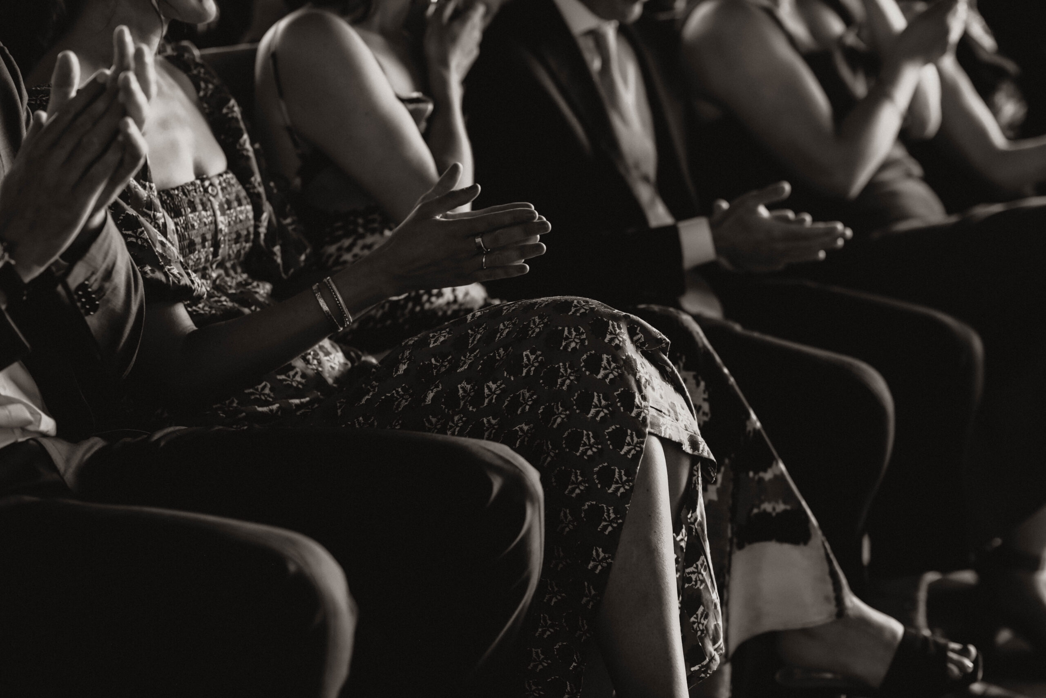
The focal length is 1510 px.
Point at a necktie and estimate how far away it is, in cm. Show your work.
Position in the image: (629, 122)
Endpoints: (602, 24), (660, 225)
Apparent span = √((660 - 602)² + (225 - 24)²) = 209 px
Real span ≈ 28.0 cm
Depth = focal length · real span / apparent span = 1510 · 28.0 / 209 = 202.3 cm
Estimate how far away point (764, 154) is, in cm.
217.5
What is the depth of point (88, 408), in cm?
136.0
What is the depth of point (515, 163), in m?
1.908
